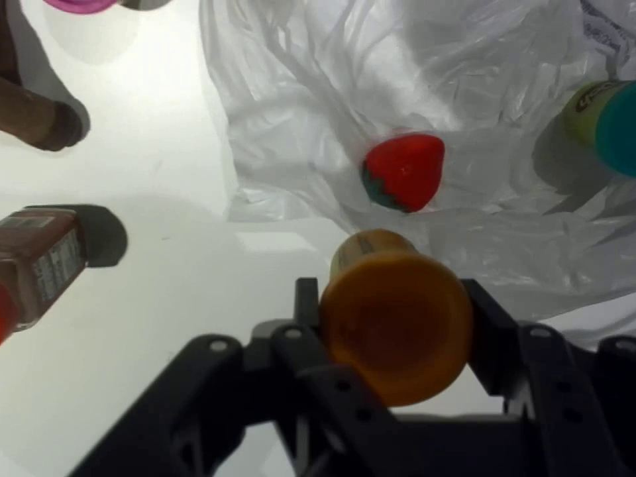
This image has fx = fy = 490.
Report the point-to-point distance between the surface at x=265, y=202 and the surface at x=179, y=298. That's roughly 13.2 centimeters.
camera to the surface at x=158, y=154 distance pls Its depth is about 30.1 centimeters.
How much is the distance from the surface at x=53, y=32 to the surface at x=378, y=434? It's about 29.0 centimeters.
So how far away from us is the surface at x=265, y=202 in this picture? About 25.1 centimeters from the camera.
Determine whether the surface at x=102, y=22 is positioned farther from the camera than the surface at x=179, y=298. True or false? false
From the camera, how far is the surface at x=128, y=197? Around 31.1 centimeters.
